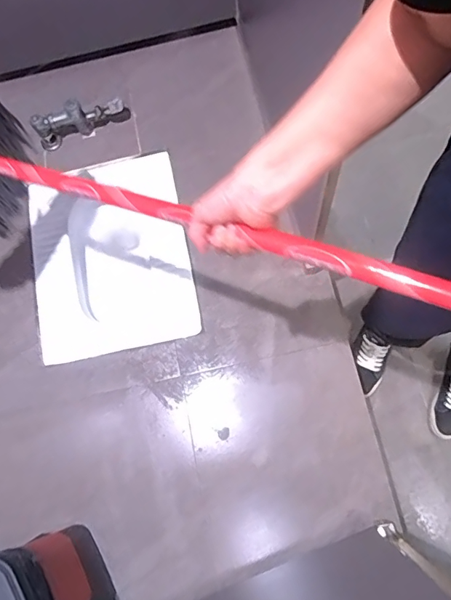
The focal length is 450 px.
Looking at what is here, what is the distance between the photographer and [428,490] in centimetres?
110.3

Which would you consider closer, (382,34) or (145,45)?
(382,34)

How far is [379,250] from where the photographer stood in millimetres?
1292

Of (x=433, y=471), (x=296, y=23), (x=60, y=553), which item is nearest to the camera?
(x=60, y=553)

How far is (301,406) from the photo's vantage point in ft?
3.45

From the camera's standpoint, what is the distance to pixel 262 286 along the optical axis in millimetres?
1149

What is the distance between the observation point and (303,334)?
1090 millimetres

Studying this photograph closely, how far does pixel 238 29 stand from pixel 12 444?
1336 millimetres

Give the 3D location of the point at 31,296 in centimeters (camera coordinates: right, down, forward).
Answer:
(-51.6, -0.9, 120.1)

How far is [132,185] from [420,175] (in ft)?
2.64

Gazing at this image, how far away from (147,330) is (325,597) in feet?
2.27

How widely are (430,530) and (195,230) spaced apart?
0.99 m

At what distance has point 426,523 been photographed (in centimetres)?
108.1

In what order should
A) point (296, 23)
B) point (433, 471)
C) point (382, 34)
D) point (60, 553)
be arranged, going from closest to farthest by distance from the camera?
point (382, 34), point (60, 553), point (433, 471), point (296, 23)

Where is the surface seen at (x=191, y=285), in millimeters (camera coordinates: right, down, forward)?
(-87, -37, 1167)

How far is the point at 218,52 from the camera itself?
4.524ft

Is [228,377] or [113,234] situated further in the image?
[113,234]

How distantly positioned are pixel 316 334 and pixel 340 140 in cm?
71.8

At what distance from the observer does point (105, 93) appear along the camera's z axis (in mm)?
1389

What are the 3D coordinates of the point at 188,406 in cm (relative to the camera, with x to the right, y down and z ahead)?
(-8.9, 25.4, 107.4)

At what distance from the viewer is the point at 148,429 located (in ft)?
3.53

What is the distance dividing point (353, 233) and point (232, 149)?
1.422 feet

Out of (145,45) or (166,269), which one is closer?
(166,269)
